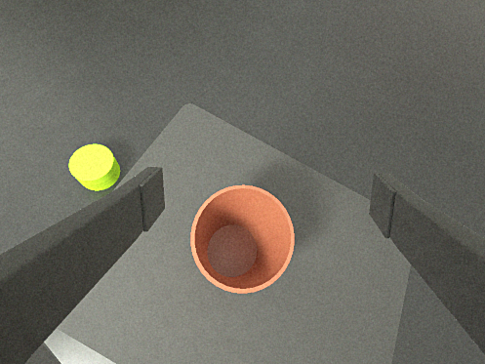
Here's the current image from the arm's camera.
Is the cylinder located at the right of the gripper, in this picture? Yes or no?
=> No
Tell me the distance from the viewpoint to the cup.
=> Approx. 12.6 in
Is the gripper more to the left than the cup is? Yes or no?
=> No
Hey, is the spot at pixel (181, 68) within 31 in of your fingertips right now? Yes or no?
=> Yes
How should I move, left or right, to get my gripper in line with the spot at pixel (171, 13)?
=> Left
